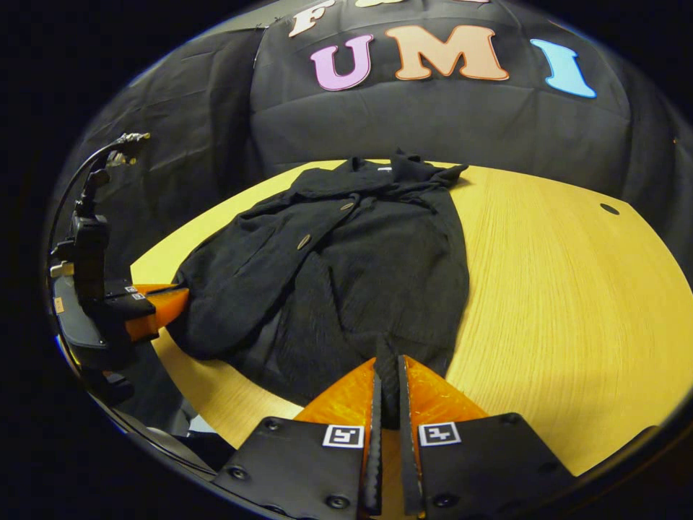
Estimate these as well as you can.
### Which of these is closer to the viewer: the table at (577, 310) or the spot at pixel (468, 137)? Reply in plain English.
That's the table at (577, 310).

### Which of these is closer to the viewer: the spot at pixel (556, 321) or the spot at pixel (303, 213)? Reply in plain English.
That's the spot at pixel (556, 321).

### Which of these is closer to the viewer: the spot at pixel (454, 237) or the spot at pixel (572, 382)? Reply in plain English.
That's the spot at pixel (572, 382).

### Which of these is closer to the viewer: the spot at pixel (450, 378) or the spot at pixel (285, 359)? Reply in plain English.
That's the spot at pixel (450, 378).

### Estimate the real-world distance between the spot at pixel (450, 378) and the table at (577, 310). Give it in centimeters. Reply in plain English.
Around 14.9 cm.

